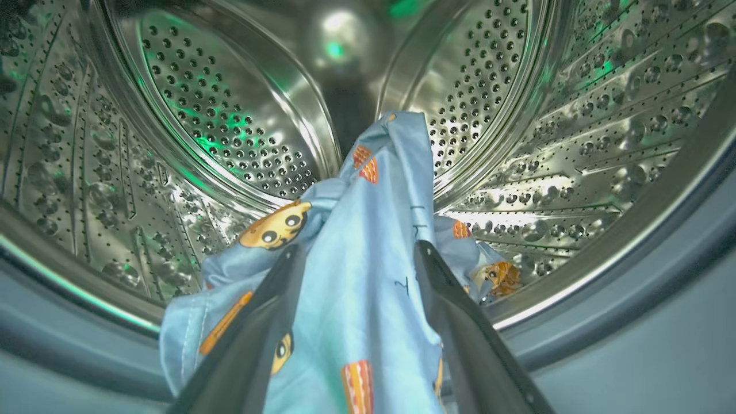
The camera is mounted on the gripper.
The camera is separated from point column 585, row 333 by 0.136m.
